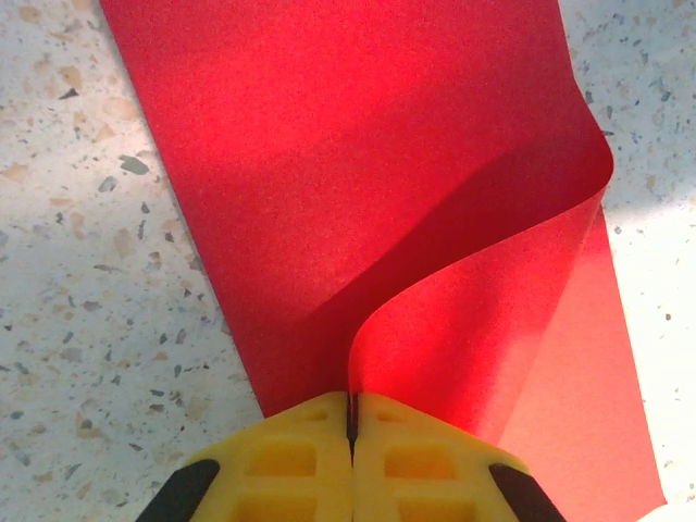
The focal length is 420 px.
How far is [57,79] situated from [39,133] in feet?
0.033

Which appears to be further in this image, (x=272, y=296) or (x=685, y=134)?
(x=685, y=134)

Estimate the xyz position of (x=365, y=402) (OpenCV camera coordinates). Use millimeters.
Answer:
(4, 28, 82)

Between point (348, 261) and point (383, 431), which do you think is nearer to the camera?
point (383, 431)

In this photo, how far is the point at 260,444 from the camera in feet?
0.222

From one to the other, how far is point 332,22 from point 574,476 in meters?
0.129

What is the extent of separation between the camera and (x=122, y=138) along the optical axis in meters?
0.079

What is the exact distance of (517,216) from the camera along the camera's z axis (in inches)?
3.96

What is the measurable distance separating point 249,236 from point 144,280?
0.022m

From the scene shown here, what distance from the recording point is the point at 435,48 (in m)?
0.092

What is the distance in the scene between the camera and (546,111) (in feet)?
0.328

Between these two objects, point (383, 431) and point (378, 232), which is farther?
point (378, 232)

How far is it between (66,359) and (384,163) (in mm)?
74

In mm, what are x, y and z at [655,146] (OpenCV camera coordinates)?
(81, -30, 110)

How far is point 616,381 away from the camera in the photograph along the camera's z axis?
114 millimetres

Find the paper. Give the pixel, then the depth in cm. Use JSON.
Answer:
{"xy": [359, 163], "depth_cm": 9.0}

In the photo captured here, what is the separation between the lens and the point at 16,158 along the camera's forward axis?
0.245ft

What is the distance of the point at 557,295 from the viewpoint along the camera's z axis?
0.105 meters
